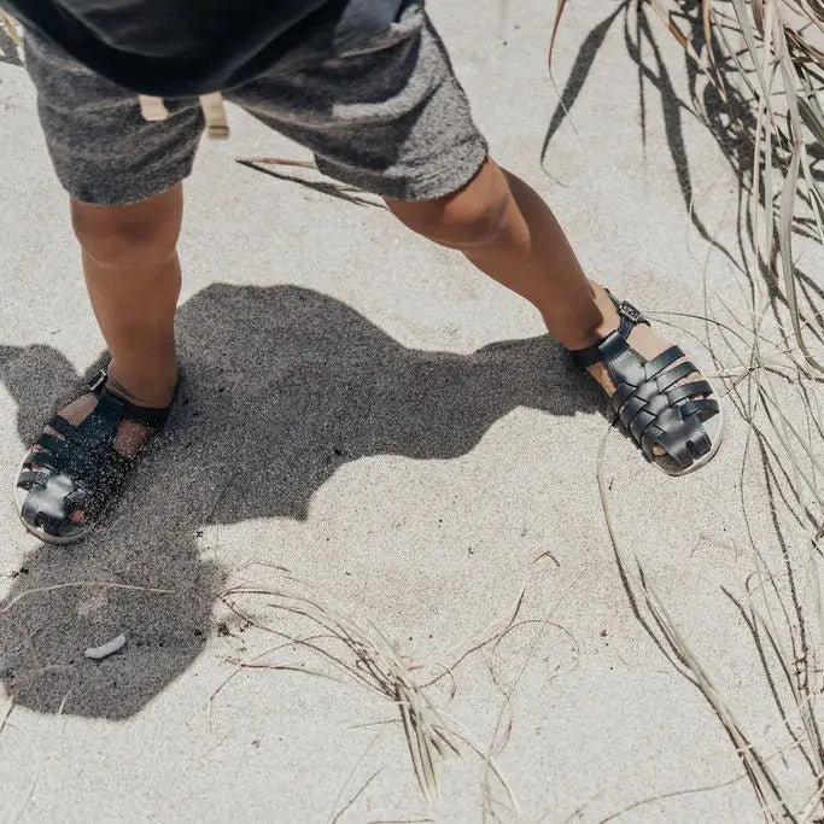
Distance from the heathered fabric shorts at (308, 103) to the navy leather sandal at (658, 398)? (in cm)
It comes to 43 centimeters.
Depth estimate for the navy leather sandal at (658, 398), please. (in cm)
Somewhere near 119 centimeters.
How much extra depth does point (664, 507) have over the heathered fabric shorts at (308, 103)? (in cm)
26 centimeters more distance.
what is distance between point (503, 369) and point (580, 404)
(in cm)
It's about 8 centimeters.
dist point (52, 582) to point (664, 507)? (in cm)
It's about 50 centimeters.
Quick one: depth of point (52, 582)? (in cm)
The camera is 114 centimeters from point (52, 582).
Distance of point (580, 404) from the lens? (in cm)
I'd say 123 centimeters.
